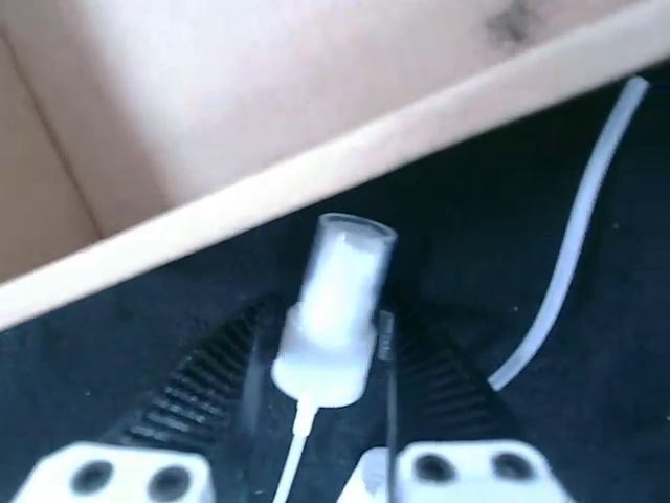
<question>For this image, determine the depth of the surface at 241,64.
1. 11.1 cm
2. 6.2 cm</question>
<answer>1.</answer>
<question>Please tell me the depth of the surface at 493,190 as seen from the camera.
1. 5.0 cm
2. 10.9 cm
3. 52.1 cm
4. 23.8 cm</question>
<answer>2.</answer>
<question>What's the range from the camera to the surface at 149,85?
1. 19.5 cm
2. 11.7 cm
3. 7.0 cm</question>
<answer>2.</answer>
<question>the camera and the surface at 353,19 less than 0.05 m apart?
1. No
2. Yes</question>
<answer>1.</answer>
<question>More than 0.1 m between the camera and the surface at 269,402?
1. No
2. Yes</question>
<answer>2.</answer>
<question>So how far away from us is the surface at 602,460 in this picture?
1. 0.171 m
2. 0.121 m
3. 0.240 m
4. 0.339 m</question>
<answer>2.</answer>
